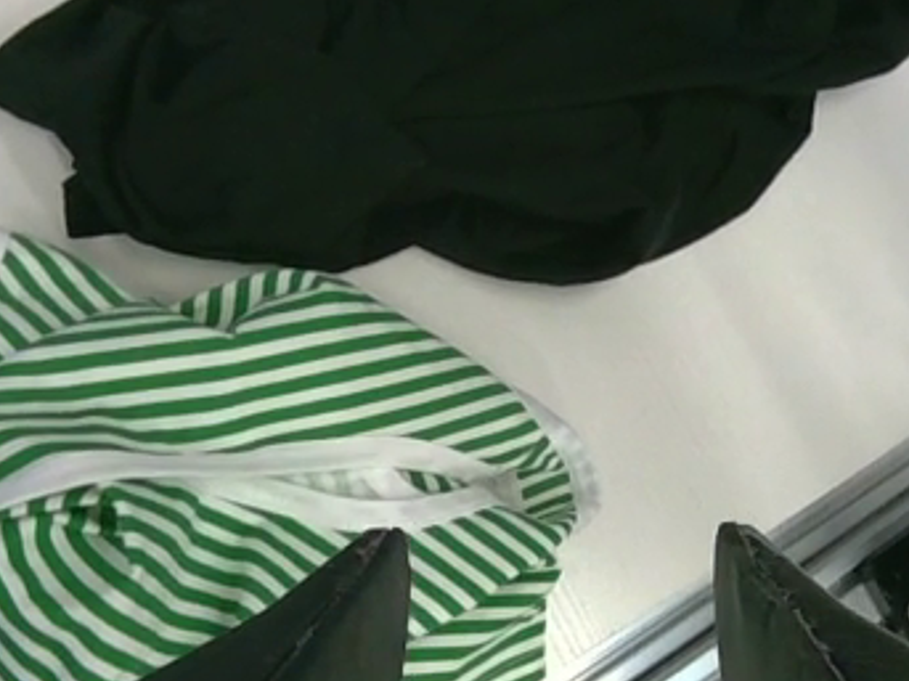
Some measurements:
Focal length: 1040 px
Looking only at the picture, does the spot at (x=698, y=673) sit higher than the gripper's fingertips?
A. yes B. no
B. no

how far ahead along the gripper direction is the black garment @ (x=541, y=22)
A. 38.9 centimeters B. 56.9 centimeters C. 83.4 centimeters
A. 38.9 centimeters

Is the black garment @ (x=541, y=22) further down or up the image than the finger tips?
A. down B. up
B. up

